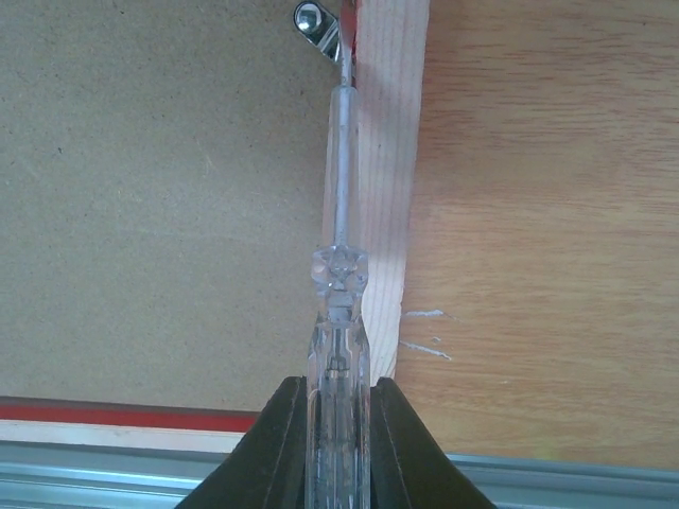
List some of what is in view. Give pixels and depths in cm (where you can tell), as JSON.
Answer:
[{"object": "clear-handled screwdriver", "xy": [340, 317]}, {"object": "metal retaining clip", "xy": [316, 23], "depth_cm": 10.2}, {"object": "pale rail", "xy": [390, 159], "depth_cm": 11.3}]

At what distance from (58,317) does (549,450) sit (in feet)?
0.714

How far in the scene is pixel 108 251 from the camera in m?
0.146

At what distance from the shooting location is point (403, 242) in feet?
0.407

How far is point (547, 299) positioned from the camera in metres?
0.146

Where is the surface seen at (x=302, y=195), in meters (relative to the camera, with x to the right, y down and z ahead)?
(-0.010, -0.017, 0.130)

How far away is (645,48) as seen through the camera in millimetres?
104

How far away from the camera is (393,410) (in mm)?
72

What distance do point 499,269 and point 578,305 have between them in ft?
0.111

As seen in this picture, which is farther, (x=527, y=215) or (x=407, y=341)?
(x=407, y=341)

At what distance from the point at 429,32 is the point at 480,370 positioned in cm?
12.4

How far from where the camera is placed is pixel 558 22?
10.2cm

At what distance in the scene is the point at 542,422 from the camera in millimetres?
178

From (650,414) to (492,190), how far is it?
12.8 cm

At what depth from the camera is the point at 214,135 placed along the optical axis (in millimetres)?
122

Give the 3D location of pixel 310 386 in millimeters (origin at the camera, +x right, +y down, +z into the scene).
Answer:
(-5, 27, 83)

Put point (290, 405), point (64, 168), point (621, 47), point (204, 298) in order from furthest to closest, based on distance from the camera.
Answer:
point (204, 298) > point (64, 168) > point (621, 47) > point (290, 405)

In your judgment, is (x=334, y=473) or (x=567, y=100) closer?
(x=334, y=473)
